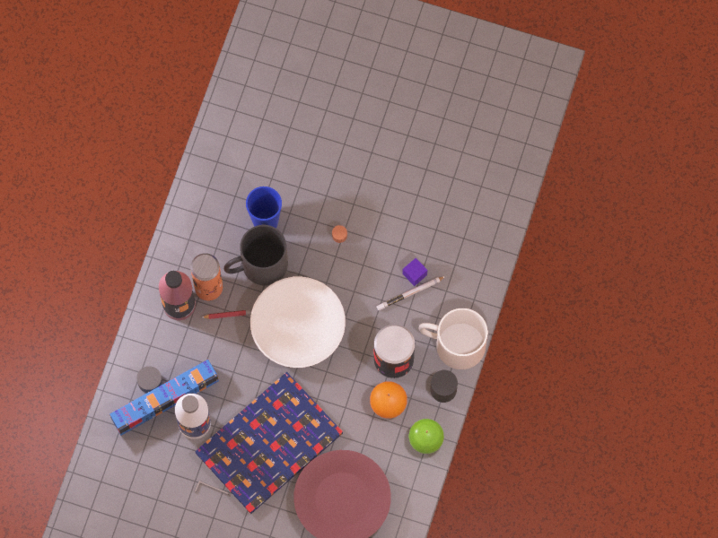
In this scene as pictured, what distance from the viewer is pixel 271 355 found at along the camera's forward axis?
5197mm

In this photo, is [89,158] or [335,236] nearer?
[335,236]

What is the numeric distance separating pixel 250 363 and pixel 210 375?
90mm

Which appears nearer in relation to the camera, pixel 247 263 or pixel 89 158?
pixel 247 263

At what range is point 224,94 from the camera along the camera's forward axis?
537.8cm

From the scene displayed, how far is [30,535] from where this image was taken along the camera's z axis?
574.0 centimetres

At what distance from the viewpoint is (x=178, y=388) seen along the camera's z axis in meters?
5.16

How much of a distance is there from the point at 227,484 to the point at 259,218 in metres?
0.52

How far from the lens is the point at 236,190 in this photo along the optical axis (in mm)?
5321

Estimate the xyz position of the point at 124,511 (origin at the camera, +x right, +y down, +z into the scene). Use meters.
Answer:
(-0.427, 0.442, 5.136)

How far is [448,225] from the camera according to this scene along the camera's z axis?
5299 millimetres

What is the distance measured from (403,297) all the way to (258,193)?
33.3 cm

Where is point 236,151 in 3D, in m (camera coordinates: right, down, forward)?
(-0.232, -0.222, 5.344)

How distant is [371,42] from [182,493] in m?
0.95

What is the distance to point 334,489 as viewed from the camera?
5144mm

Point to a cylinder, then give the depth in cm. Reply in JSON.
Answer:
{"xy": [149, 378], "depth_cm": 518.3}

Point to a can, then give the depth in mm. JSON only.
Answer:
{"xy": [206, 276], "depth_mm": 5130}

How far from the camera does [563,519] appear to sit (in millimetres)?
5749
